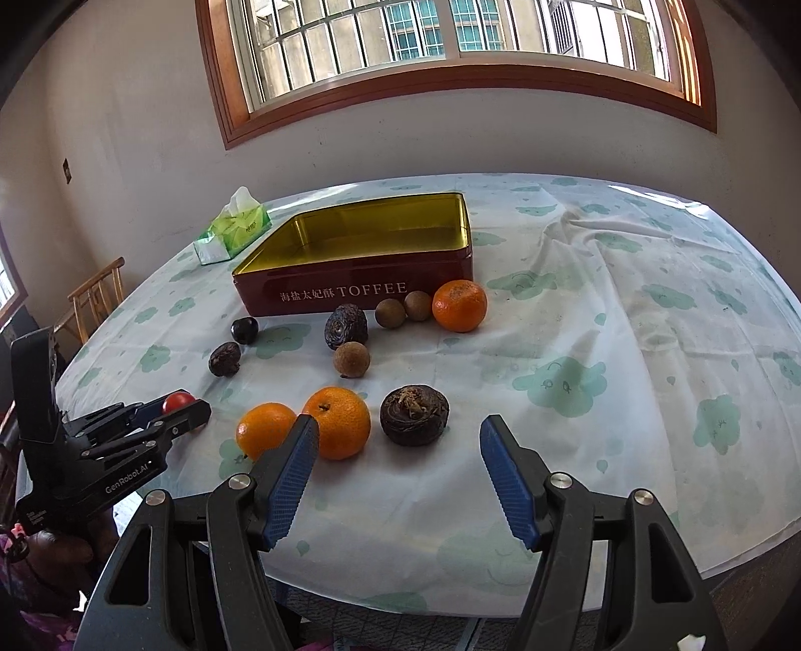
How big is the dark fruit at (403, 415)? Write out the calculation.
True span ≈ 3.7 cm
Edge pixels: (380, 415), (448, 415)
Span in the image = 448 - 380 = 68 px
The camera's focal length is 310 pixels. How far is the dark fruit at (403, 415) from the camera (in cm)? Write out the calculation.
Distance from the camera = focal length * true span / span in the image = 310 * 3.7 / 68 = 16.9 cm
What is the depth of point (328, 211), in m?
0.390
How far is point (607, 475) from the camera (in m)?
0.126
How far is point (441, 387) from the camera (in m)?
0.193
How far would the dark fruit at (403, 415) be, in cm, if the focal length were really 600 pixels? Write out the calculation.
Distance from the camera = focal length * true span / span in the image = 600 * 3.7 / 68 = 32.6 cm
